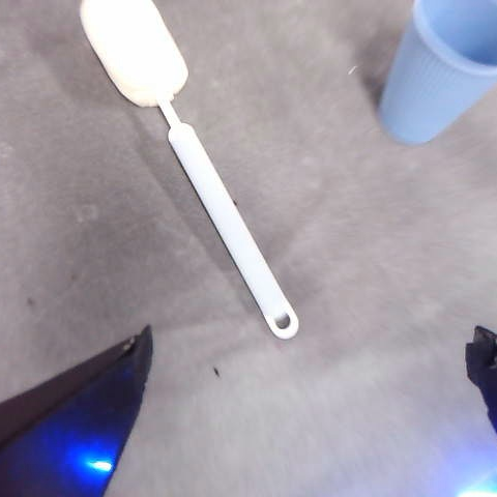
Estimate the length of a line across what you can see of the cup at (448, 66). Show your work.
True span ≈ 7.0 cm
Edges: (410, 23), (477, 99)
Span in pixels = √((477 - 410)² + (99 - 23)²) = 101 px
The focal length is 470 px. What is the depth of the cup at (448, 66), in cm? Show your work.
Depth = focal length × true span / span in pixels = 470 × 7.0 / 101 = 32.6 cm
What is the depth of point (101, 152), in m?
0.342
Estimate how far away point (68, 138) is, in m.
0.341
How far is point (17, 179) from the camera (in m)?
0.323
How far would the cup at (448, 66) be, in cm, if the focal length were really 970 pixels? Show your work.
Depth = focal length × true span / span in pixels = 970 × 7.0 / 101 = 67.2 cm
